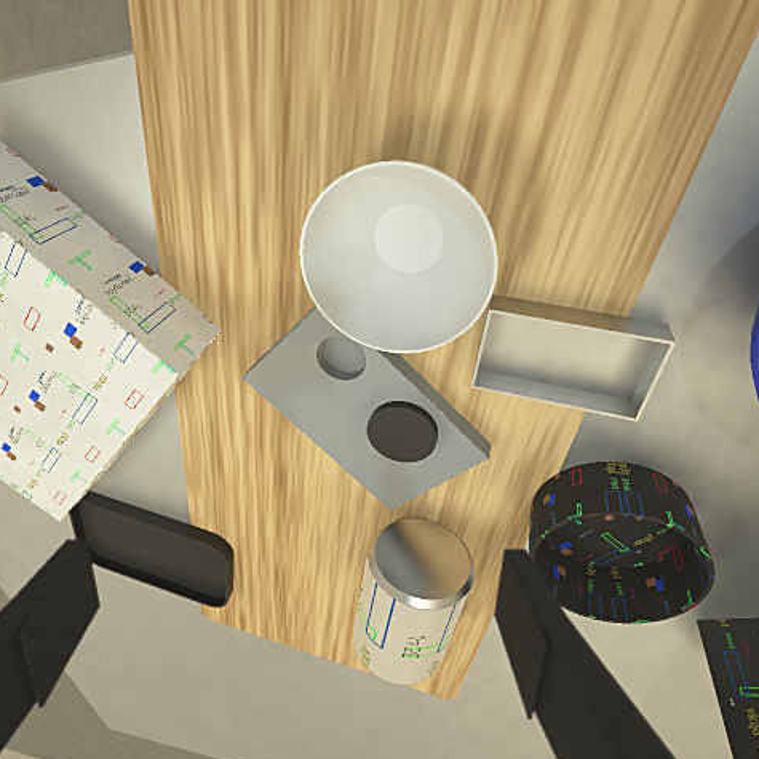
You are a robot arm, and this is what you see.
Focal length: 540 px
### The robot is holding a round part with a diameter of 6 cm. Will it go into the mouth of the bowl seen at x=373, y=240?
yes

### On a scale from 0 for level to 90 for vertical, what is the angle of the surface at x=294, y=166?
0 degrees

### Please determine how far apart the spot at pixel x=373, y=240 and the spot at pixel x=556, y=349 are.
12 cm

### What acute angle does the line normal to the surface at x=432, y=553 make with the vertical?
90 degrees

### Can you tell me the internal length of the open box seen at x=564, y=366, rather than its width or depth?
9 cm

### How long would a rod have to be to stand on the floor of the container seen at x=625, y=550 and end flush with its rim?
4 cm

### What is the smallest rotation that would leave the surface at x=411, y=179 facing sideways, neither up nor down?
41 degrees

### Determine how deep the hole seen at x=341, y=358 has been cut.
1 cm

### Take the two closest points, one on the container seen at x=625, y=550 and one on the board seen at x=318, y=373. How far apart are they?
4 cm

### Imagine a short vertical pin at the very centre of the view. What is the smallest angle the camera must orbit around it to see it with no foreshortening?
54 degrees

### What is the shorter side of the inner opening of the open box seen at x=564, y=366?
5 cm

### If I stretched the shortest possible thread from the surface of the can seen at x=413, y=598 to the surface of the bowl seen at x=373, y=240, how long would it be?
16 cm

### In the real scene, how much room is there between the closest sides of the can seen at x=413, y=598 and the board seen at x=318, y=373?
1 cm

